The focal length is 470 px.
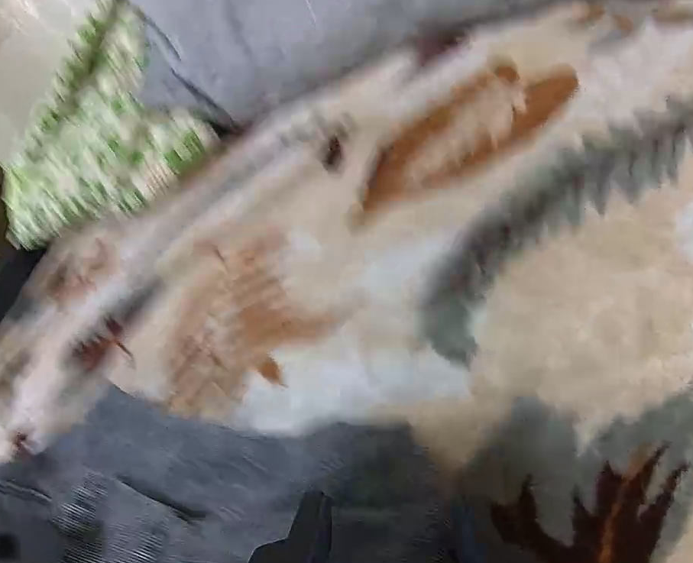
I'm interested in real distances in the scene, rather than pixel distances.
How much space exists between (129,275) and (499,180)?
35.1 cm

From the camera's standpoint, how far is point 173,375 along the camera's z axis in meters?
0.274

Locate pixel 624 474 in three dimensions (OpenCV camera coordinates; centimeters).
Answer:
(8.3, 5.4, 11.3)

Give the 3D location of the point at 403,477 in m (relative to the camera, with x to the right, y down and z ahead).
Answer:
(0.017, 0.059, 0.132)

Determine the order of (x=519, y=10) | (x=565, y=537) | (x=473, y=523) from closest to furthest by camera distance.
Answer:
(x=473, y=523)
(x=565, y=537)
(x=519, y=10)

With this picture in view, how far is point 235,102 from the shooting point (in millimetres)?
470

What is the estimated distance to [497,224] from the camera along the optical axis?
0.211 meters

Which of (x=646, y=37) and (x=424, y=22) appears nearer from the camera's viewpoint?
(x=646, y=37)

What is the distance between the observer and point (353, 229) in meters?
0.271

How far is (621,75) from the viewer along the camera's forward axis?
246 millimetres

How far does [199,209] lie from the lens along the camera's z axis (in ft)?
1.406

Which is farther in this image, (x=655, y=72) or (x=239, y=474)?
(x=655, y=72)

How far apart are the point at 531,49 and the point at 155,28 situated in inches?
15.32

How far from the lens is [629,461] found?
0.115m

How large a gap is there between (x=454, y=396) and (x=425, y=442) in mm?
20

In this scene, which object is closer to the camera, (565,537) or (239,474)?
(565,537)

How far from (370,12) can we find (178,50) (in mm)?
199

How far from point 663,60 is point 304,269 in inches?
10.81

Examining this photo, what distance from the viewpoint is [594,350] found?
0.482 ft

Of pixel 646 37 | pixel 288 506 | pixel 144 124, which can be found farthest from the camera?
pixel 144 124

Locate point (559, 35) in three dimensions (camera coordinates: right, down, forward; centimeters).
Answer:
(15.9, -20.6, 31.1)

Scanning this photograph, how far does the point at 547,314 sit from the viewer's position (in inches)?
6.57

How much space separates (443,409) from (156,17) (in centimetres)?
48.0
